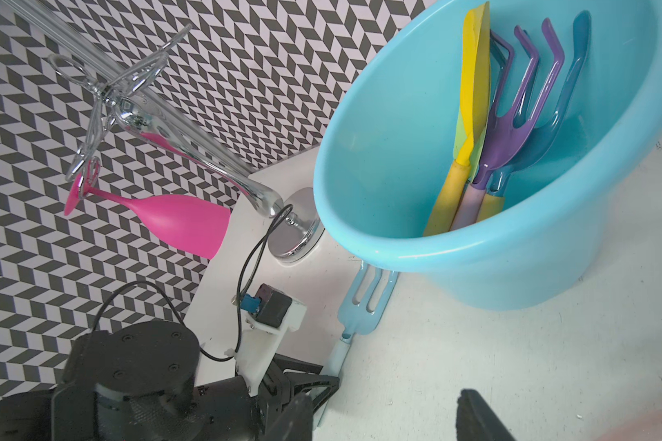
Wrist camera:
The approach-axis offset between the TCP and the yellow scoop at pixel <476, 70> is 18 cm.
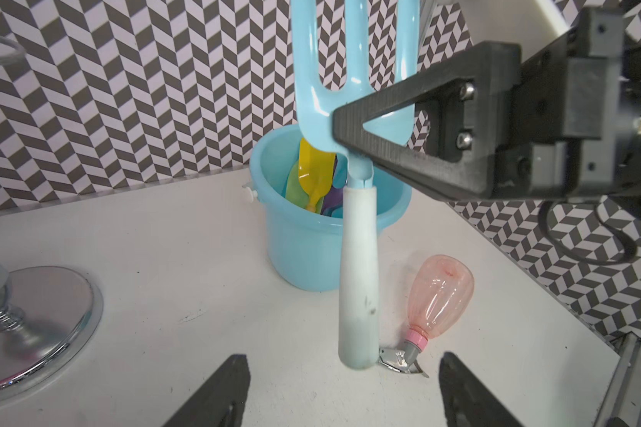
The approach-axis offset between the TCP and the pale blue plastic fork at pixel <319, 102> is 9 cm.
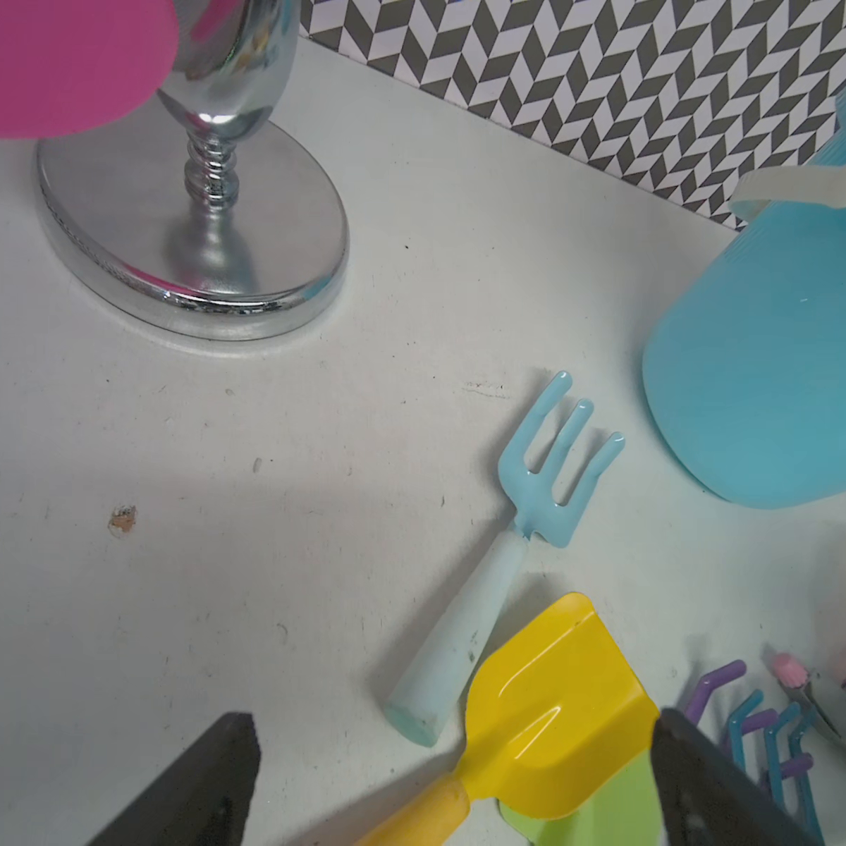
The approach-axis offset between the TCP and the yellow plastic scoop at pixel <564, 712> is 8 cm.
